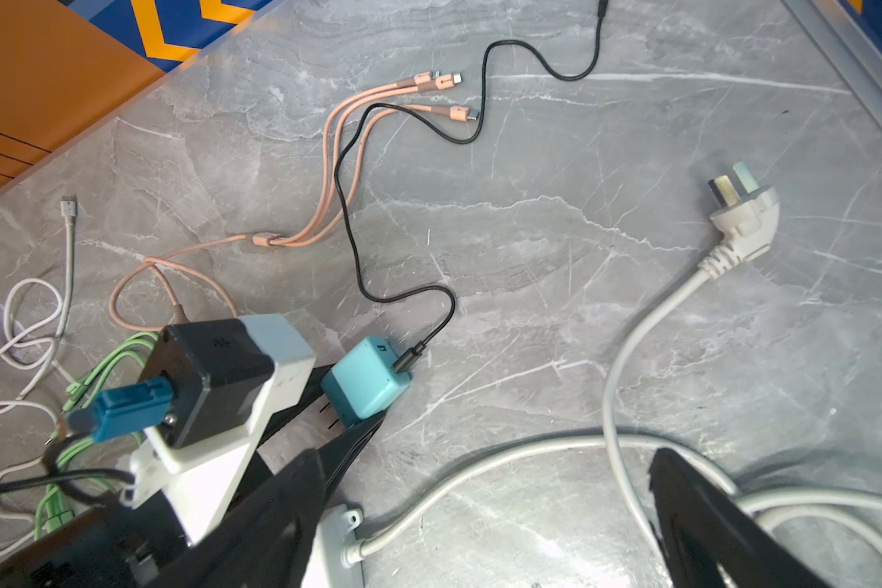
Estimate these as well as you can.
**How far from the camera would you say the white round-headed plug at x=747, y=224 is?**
190mm.

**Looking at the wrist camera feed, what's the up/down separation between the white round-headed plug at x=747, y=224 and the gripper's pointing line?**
Up by 23mm.

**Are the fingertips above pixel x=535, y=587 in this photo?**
Yes.

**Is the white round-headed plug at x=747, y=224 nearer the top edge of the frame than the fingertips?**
Yes.

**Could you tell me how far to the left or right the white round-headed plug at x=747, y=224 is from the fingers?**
Right by 141mm.

